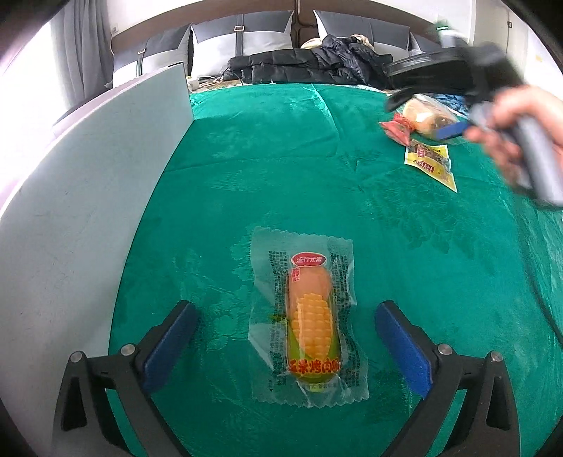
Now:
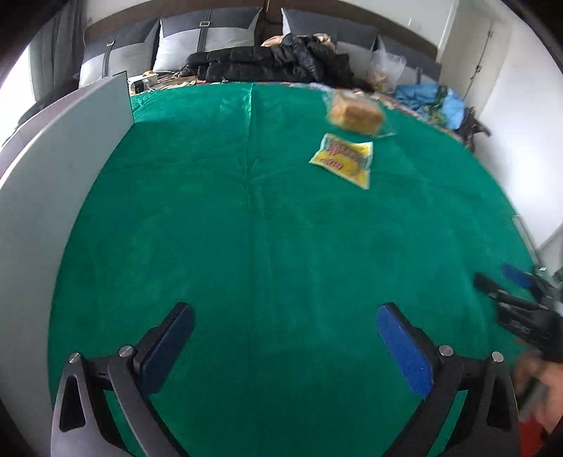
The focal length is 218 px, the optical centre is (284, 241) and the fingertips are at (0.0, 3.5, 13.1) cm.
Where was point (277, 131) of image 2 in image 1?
[363, 131]
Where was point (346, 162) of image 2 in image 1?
[435, 165]
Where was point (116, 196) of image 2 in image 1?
[195, 198]
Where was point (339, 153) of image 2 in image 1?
[426, 155]
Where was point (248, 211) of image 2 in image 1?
[374, 217]
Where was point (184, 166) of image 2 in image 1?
[275, 165]
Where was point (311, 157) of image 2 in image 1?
[404, 158]
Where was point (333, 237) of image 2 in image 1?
[452, 243]
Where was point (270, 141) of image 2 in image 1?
[362, 141]
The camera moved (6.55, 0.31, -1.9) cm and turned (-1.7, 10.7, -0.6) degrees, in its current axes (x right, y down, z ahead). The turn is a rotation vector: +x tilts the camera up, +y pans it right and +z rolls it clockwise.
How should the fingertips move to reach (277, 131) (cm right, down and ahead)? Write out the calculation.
Match in image 1: (363, 131)
Lens distortion: too large to triangulate
Depth by eye ≈ 26.5 cm
Right of the camera ≈ -1.0 cm
Down from the camera ≈ -14.7 cm
From the fingertips = (right, down, depth) − fingertips = (-1.0, -14.7, 26.5) − (0.0, 3.5, 13.1) = (-1.0, -18.2, 13.4) cm
Would the fingertips close on that exact spot? no
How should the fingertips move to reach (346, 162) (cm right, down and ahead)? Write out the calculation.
Match in image 1: (435, 165)
Lens distortion: too large to triangulate
Depth by eye ≈ 23.7 cm
Right of the camera ≈ 7.3 cm
Down from the camera ≈ -9.3 cm
From the fingertips = (right, down, depth) − fingertips = (7.3, -9.3, 23.7) − (0.0, 3.5, 13.1) = (7.3, -12.8, 10.6) cm
Would the fingertips close on that exact spot? no
